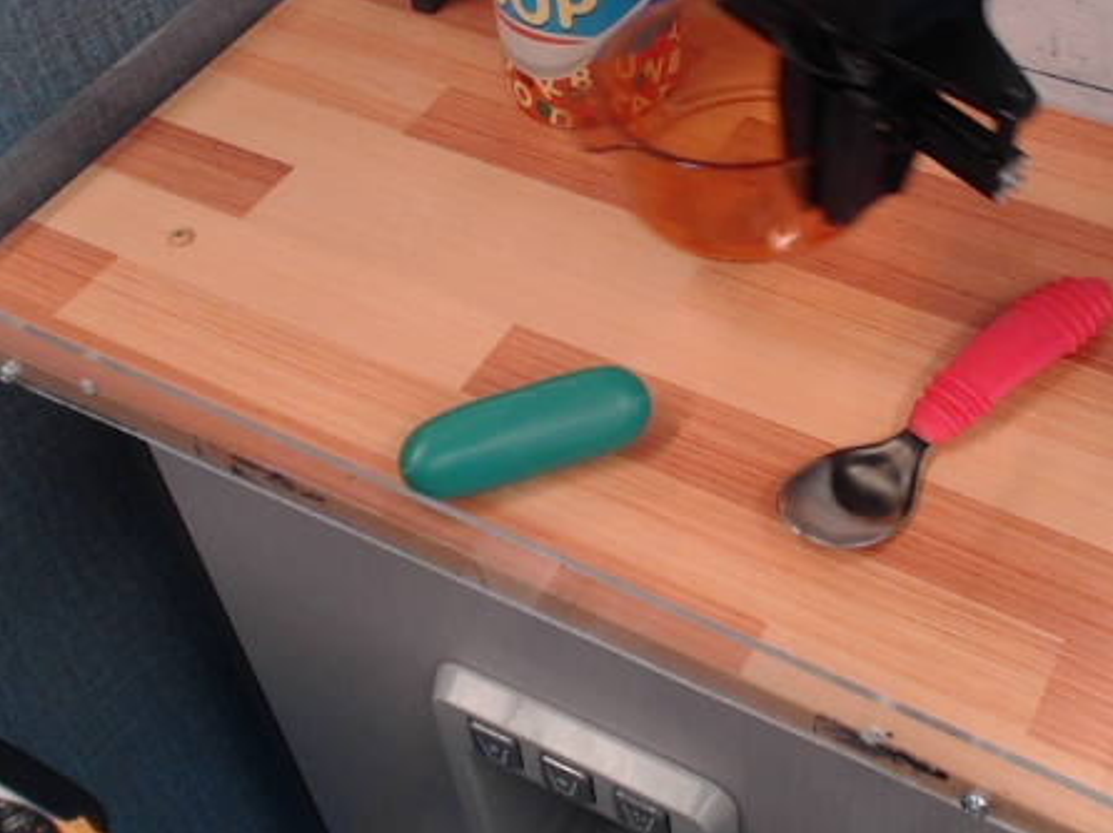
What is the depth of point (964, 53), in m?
0.364
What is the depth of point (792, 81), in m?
0.393
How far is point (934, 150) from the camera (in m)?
0.379
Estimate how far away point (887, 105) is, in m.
0.373
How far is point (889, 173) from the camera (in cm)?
41.5
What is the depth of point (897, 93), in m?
0.375
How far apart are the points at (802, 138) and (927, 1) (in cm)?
5.4
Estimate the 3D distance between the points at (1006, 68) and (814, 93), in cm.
5.6
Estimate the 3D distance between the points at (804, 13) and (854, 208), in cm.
5.3
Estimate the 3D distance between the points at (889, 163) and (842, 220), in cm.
2.0
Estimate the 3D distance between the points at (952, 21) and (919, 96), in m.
0.020
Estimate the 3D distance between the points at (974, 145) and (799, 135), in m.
0.054
